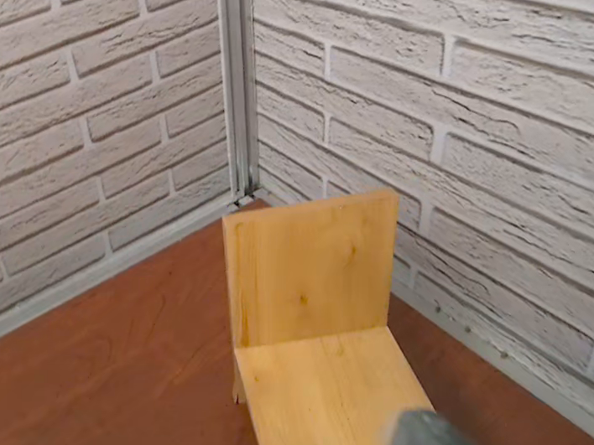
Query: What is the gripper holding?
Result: Nothing that can be seen.
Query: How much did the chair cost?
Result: Can't tell from the photo.
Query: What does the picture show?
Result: A small light wooden chair stands on a reddish-brown surface in a corner with white brick-patterned walls.
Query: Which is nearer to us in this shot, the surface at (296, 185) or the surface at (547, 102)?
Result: The surface at (547, 102).
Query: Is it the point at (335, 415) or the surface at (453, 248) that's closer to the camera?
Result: The point at (335, 415).
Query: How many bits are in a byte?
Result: Eight bits.
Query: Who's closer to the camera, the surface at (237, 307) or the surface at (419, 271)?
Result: The surface at (237, 307).
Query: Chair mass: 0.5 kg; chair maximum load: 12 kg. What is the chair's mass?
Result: The chair's mass is 0.5 kg.
